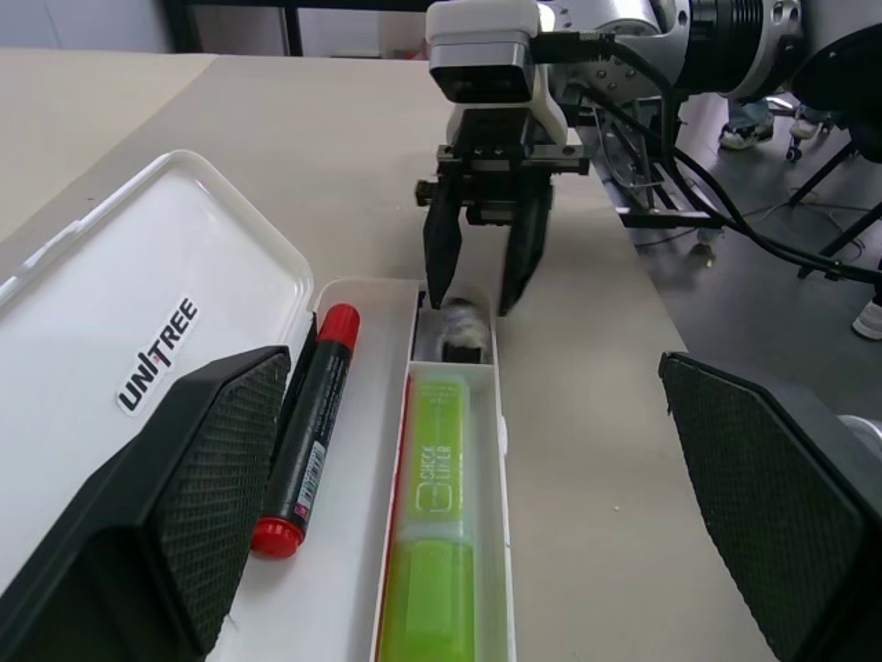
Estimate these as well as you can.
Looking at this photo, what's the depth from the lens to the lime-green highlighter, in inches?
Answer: 6.5
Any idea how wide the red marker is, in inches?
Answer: 0.6
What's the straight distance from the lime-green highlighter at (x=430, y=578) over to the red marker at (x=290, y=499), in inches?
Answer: 2.0
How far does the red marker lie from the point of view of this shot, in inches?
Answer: 7.0
